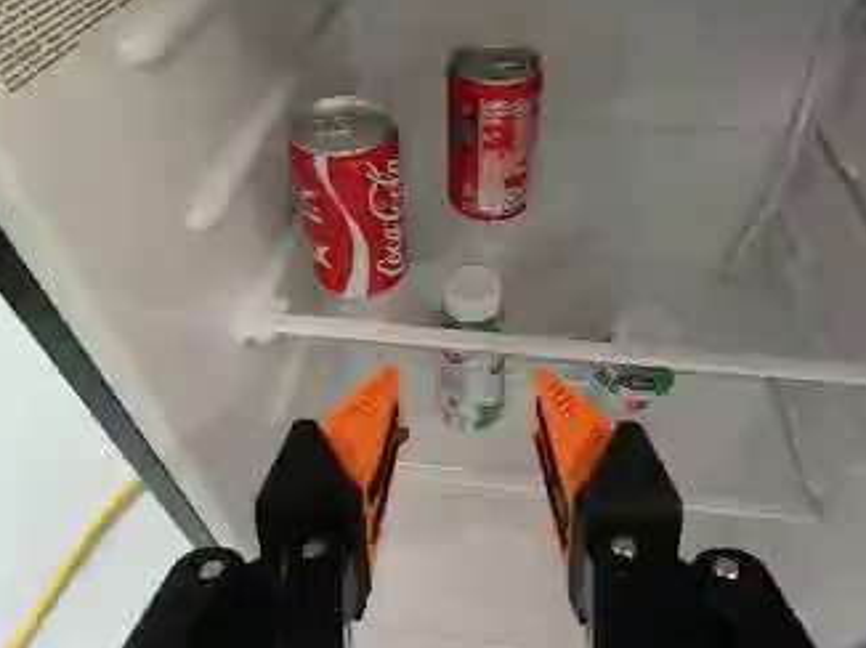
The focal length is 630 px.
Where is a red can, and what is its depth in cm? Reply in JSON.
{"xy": [344, 147], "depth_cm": 31.7}
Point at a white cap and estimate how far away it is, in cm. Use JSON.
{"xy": [474, 288], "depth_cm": 42.3}
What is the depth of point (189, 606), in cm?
11.4
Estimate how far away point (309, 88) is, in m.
0.431
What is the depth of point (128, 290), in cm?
26.2
